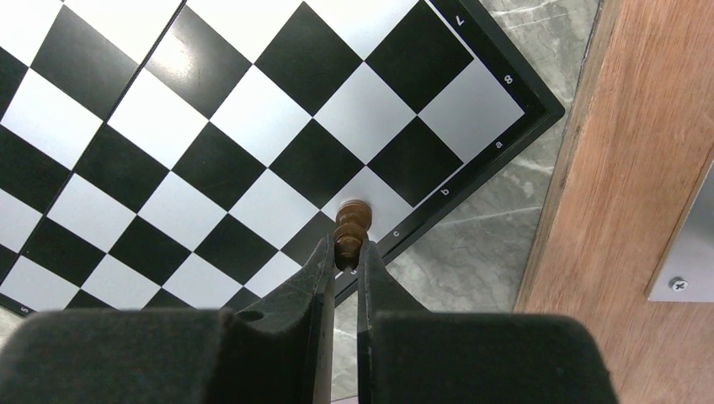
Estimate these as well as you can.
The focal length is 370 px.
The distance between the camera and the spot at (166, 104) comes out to 15.3 centimetres.
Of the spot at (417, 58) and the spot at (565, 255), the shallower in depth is the spot at (417, 58).
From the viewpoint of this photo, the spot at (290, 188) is 17.0 centimetres away.
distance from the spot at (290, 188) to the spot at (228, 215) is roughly 3.4 centimetres
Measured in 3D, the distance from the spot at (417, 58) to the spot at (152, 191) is 13.4 centimetres.
